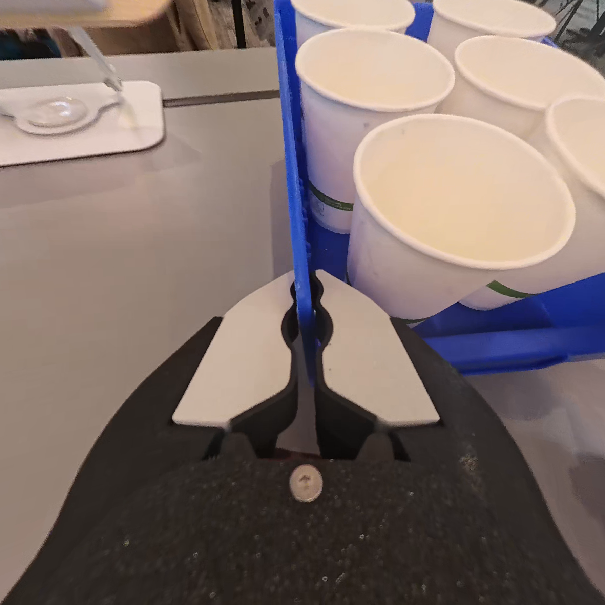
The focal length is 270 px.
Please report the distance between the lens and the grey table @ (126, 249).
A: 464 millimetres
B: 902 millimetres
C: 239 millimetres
C
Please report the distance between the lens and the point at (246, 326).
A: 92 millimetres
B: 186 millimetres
A
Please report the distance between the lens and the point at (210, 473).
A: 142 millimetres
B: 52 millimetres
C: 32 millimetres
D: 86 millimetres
B
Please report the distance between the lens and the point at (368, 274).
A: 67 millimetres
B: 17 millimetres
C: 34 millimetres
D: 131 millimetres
D
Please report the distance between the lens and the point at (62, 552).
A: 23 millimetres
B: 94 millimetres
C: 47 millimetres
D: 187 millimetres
C
